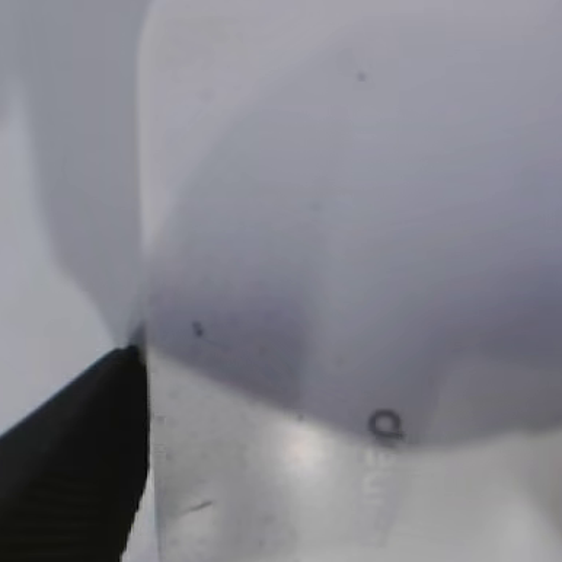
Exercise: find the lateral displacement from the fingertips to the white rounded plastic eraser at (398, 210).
right 6 mm
